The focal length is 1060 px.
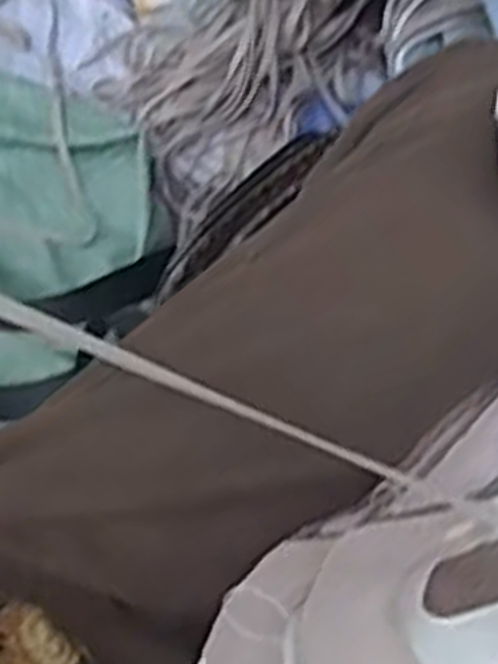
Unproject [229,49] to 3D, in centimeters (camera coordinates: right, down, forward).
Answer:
(-1.7, -24.6, 90.0)

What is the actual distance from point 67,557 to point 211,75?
0.598 meters

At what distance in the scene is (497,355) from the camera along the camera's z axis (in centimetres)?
39.8

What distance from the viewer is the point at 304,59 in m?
0.920

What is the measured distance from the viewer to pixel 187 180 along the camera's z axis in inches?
35.76

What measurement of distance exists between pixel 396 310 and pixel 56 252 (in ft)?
1.741

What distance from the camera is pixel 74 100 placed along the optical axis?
2.985 ft

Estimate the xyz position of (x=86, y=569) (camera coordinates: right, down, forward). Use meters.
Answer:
(-0.058, 0.082, 0.384)

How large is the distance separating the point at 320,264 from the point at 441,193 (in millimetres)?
54

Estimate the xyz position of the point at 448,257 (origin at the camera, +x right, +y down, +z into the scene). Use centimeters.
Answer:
(7.4, -2.8, 39.5)

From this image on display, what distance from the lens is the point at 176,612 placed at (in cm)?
38.1

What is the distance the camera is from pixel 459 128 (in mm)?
422

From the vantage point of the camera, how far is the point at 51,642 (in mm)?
330

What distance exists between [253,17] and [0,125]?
0.240 metres

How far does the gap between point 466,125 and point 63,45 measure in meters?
0.608

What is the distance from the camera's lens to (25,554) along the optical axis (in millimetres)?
385

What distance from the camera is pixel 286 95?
0.924m
